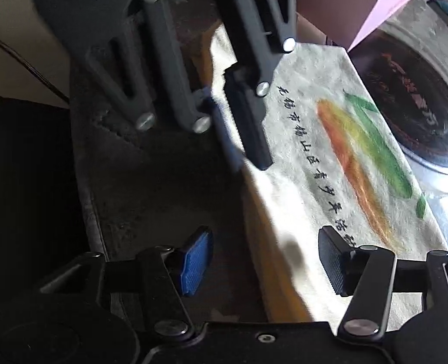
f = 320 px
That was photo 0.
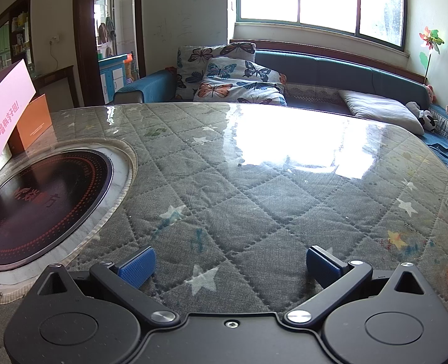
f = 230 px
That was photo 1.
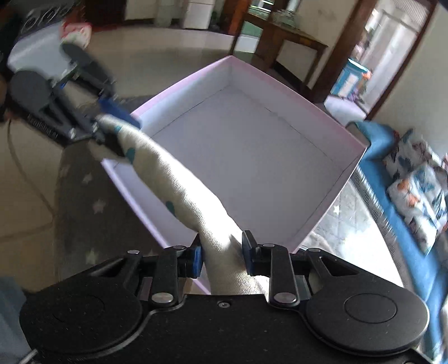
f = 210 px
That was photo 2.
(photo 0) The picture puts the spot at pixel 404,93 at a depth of 31 centimeters.
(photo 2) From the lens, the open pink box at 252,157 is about 36 centimeters away.
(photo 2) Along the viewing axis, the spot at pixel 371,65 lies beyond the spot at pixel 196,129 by 193 centimeters.
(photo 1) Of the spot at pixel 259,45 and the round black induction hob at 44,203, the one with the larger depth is the spot at pixel 259,45.
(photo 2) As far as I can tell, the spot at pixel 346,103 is 270 centimeters from the camera.
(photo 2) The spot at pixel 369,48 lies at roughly 220 centimeters from the camera.
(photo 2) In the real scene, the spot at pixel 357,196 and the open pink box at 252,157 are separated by 36 centimeters, point to point.
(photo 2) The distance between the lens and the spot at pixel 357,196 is 50 centimeters.
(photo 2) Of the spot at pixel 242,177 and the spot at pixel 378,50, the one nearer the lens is the spot at pixel 242,177.
